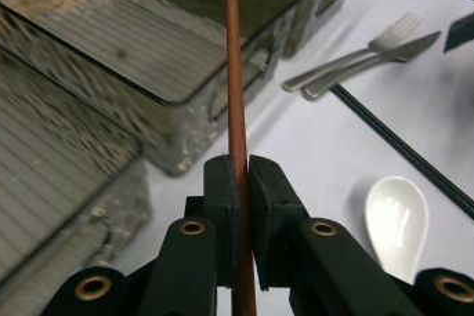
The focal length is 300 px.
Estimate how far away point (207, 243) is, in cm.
6.2
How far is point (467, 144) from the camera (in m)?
0.26
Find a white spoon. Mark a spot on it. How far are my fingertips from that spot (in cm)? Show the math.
Where the fingertips would meet: pixel (238, 181), depth: about 11.4 cm
White spoon: pixel (397, 209), depth: about 20.2 cm
Forward = object depth - fingertip depth = 20.2 - 11.4 = 8.8 cm
Right of the fingertips: about 11.5 cm
Down from the fingertips: about 2.5 cm
Total distance = sqrt(forward^2 + right^2 + down^2) = sqrt(8.8^2 + 11.5^2 + 2.5^2) = 14.7 cm
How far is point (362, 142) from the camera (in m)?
0.25
